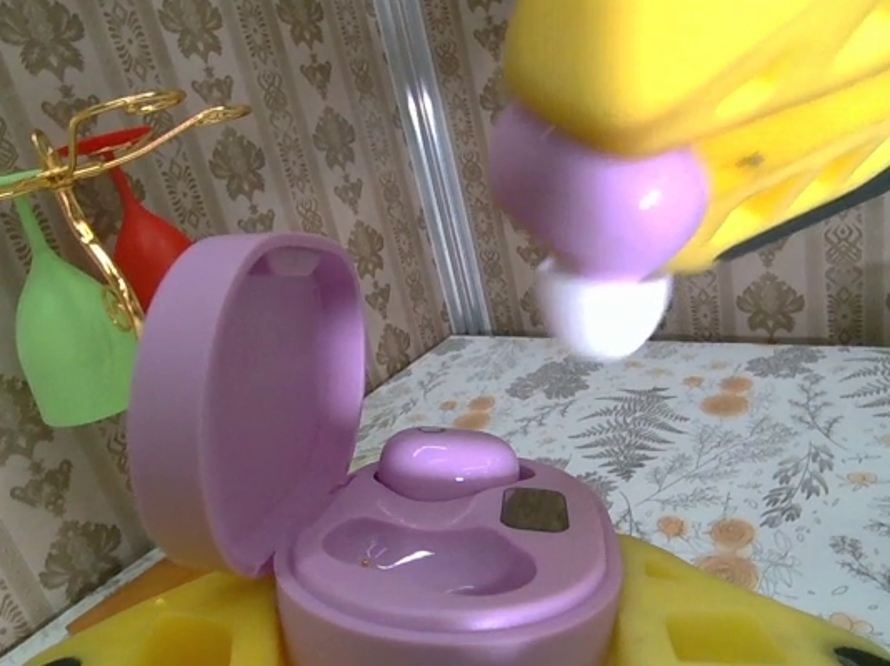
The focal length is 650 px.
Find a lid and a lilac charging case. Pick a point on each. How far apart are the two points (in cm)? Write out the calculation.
Lid: at (249, 372), depth ≈ 7.9 cm
Lilac charging case: at (445, 618), depth ≈ 5.7 cm
Gap across the image ≈ 3.2 cm
Depth gap = 7.9 − 5.7 = 2.2 cm
Total distance = √(gap across the image² + depth gap²) = √(3.2² + 2.2²) = 3.9 cm
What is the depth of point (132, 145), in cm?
50.1
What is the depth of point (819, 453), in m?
0.48
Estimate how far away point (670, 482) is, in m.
0.49
